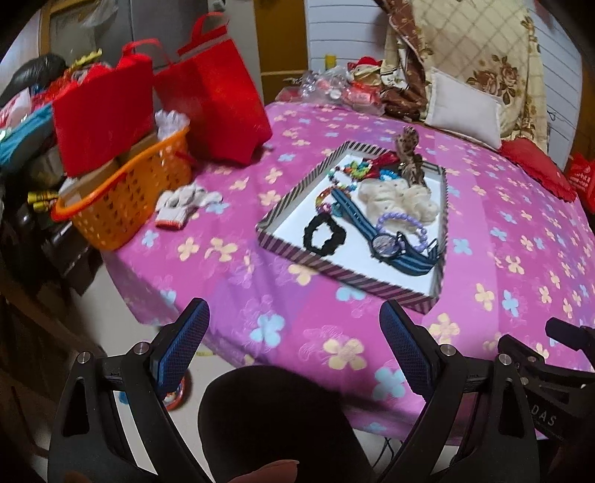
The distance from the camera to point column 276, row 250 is 28.1 cm.
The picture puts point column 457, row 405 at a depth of 4.2 cm.
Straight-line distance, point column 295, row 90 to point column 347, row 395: 113.8 cm.
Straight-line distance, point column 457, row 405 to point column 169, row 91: 54.6 cm.
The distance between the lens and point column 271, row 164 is 45.6 cm.
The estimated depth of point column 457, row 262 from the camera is 26.0 cm.
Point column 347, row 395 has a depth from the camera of 17.1 cm.
